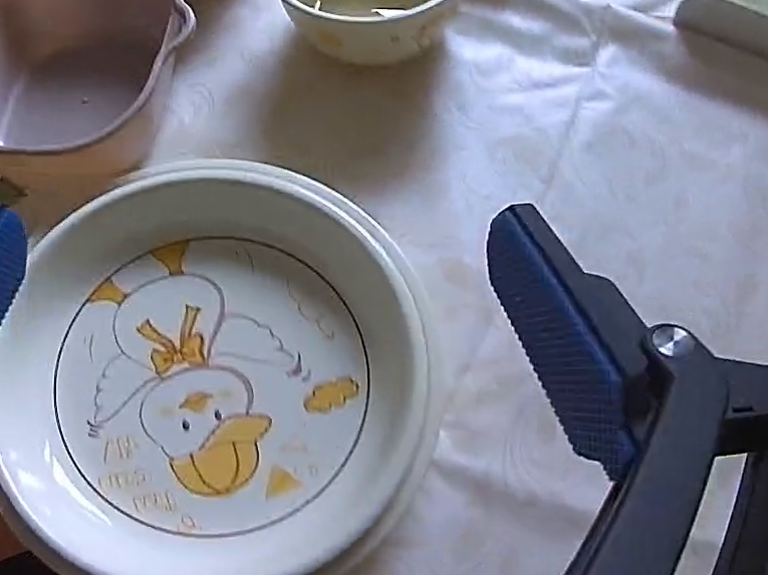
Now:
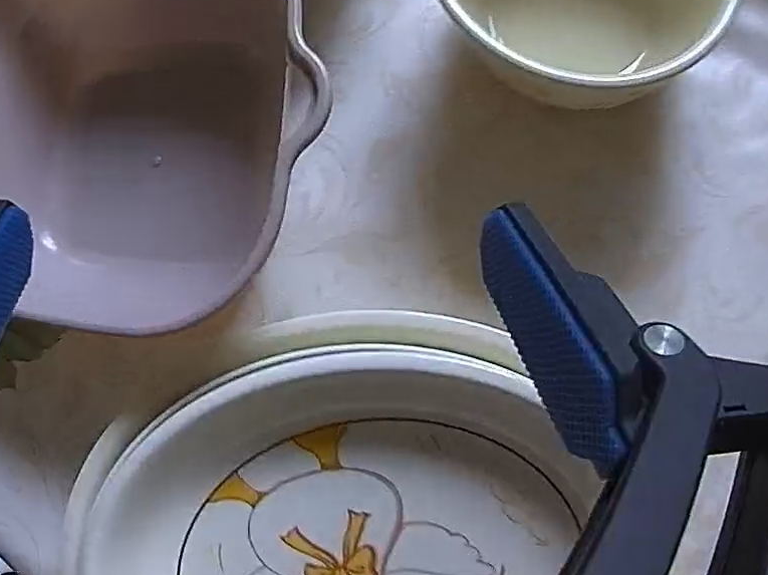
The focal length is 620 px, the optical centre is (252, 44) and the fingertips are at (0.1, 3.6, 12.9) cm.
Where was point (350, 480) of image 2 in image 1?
[189, 283]
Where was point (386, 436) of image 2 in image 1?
[216, 250]
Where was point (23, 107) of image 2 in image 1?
out of view
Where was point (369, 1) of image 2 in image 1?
[240, 9]
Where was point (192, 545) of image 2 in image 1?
[71, 337]
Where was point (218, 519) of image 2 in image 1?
[93, 316]
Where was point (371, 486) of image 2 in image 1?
[203, 287]
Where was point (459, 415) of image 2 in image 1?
[268, 229]
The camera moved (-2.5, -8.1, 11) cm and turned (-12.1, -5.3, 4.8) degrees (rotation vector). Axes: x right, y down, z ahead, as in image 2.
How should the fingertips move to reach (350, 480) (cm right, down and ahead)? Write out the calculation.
In image 1: (189, 283)
Lens distortion: too large to triangulate
Estimated depth ≈ 14.6 cm
Right of the camera ≈ 2.9 cm
Down from the camera ≈ 12.7 cm
From the fingertips = (right, down, depth) - fingertips = (2.9, 12.7, 14.6) - (0.1, 3.6, 12.9) = (2.8, 9.1, 1.7) cm
Between the fingers? no
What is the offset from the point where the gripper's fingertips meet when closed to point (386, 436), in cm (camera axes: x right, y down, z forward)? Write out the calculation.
In image 1: (216, 250)
Lens distortion: too large to triangulate
Estimated depth ≈ 15.0 cm
Right of the camera ≈ 3.9 cm
Down from the camera ≈ 11.3 cm
From the fingertips = (right, down, depth) - fingertips = (3.9, 11.3, 15.0) - (0.1, 3.6, 12.9) = (3.8, 7.7, 2.1) cm
Between the fingers? no
